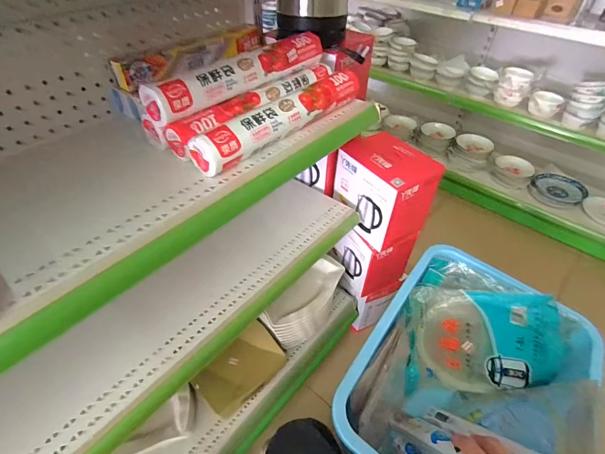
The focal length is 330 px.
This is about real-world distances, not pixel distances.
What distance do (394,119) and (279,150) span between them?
1.47 metres

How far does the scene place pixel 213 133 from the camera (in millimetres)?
454

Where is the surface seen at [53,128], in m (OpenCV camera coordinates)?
(-0.422, -0.167, 0.568)

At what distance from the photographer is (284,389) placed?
931 millimetres

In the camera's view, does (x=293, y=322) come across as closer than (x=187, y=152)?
No

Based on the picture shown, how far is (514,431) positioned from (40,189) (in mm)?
968

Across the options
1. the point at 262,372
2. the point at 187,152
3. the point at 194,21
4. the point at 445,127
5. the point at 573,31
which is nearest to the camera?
the point at 187,152

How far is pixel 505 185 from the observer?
1.60 meters

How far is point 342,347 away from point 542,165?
1.44 meters

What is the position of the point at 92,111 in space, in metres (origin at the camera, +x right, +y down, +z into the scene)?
(-0.379, -0.208, 0.604)

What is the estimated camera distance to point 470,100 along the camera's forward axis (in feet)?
4.98

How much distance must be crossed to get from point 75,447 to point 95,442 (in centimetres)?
2.8

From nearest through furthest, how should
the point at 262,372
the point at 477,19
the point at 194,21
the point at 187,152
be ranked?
the point at 187,152 → the point at 194,21 → the point at 262,372 → the point at 477,19

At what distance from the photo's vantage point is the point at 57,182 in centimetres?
59.3

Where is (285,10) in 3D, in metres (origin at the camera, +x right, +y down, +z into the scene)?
(-0.035, -0.454, 0.703)

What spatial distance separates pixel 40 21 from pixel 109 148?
22.0 centimetres

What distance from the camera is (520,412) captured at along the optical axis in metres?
0.64

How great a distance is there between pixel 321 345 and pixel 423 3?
4.809ft

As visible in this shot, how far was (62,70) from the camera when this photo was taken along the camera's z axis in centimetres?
54.1

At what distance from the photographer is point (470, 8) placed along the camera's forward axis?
1.32 metres

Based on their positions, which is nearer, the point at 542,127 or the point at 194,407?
the point at 194,407

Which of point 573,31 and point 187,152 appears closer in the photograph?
point 187,152

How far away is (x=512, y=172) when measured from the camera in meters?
1.55
